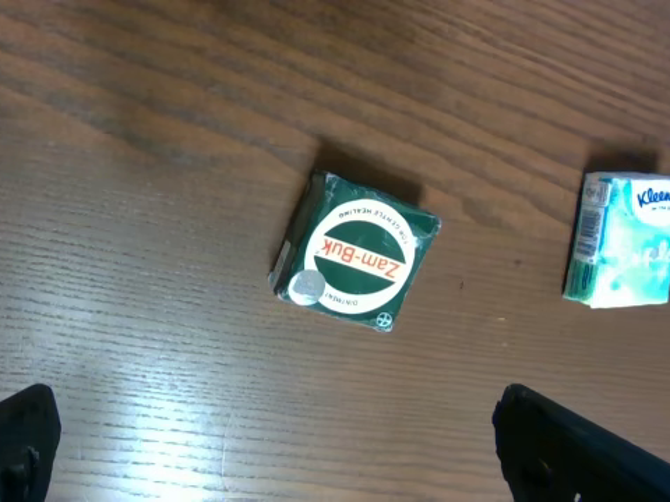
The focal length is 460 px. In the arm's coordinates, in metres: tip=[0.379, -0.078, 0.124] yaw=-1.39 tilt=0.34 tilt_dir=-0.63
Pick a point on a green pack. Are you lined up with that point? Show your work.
Green pack: pixel (358, 236)
Where the gripper would land: (201, 261)
Gap right in the image ~ 0.068 m
Gap up in the image ~ 0.016 m
Image right, in the arm's axes = (cos(yaw), sin(yaw)) = (cos(-1.39), sin(-1.39)) = (0.180, -0.984)
Image up, in the arm's axes = (-sin(yaw), cos(yaw)) = (0.984, 0.180)
Move = gap right * image right + gap up * image up = 0.068 * (0.180, -0.984) + 0.016 * (0.984, 0.180) = (0.028, -0.064) m
Target = tip + move = (0.379, -0.078) + (0.028, -0.064) = (0.407, -0.142) m
Distance to move = sqrt(0.028**2 + (-0.064)**2) = 0.070 m
Lined up (within 0.02 m)? 0.070 >= 0.02, so no
